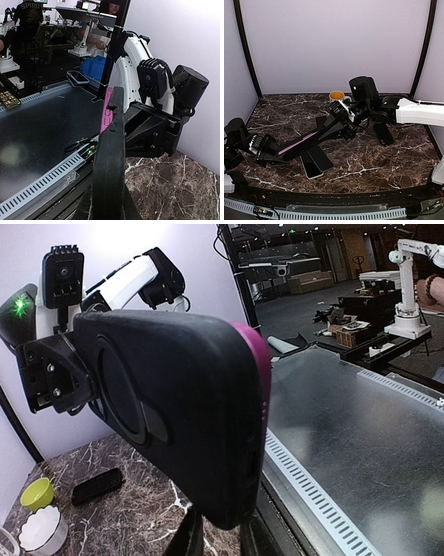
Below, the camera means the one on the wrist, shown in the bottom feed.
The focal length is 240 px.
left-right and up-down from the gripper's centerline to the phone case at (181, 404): 1cm to the left, 6cm up
